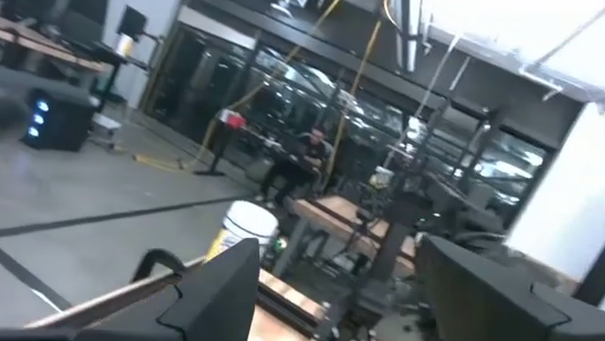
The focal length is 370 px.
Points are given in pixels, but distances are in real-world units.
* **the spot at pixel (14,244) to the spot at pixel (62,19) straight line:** 2.49 metres.
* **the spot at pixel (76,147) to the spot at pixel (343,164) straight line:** 3.12 metres.
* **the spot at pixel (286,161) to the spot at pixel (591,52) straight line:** 3.46 metres.
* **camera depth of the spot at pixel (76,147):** 3.75 metres.
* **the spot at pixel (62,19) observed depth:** 3.60 metres.
